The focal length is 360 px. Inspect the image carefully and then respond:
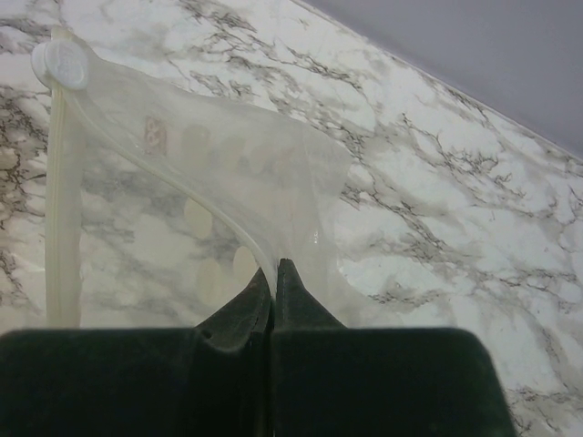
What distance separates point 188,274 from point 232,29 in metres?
0.284

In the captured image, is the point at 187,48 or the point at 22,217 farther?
the point at 187,48

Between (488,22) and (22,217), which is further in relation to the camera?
(488,22)

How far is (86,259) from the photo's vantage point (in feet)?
0.980

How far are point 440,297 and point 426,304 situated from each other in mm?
20

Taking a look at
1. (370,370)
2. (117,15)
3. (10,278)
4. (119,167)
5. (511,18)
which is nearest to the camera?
(370,370)

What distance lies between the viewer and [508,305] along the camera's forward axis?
0.413 m

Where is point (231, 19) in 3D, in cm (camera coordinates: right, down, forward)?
(-7.2, -23.4, 41.3)

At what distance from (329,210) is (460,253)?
0.167 m

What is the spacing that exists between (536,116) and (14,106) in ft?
2.044

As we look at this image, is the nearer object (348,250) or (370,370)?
(370,370)

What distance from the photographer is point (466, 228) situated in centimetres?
42.7

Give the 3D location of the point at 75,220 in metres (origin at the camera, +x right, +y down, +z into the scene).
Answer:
(-0.186, 0.000, 0.302)

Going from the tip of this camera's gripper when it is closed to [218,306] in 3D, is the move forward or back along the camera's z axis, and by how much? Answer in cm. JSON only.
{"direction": "forward", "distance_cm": 17.1}

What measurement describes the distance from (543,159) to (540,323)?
0.233 m

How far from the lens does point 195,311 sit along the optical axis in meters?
0.312

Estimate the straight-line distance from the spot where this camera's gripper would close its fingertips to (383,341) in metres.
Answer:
0.117

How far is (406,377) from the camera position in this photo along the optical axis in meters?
0.031

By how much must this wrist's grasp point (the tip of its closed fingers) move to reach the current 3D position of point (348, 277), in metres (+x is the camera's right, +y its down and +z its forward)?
(0.061, 0.038, 0.215)

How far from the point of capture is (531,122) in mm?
509

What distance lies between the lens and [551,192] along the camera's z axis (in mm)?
488

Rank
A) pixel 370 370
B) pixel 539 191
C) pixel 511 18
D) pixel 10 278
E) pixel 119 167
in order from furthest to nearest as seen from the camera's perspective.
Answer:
1. pixel 539 191
2. pixel 511 18
3. pixel 119 167
4. pixel 10 278
5. pixel 370 370

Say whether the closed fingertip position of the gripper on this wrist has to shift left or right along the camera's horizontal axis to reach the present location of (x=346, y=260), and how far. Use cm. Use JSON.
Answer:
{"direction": "right", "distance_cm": 6.0}

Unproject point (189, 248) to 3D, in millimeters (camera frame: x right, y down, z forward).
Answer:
(-96, 25, 326)

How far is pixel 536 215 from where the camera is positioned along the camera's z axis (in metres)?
0.467

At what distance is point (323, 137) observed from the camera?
40.3 centimetres

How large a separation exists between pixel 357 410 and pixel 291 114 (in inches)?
15.54
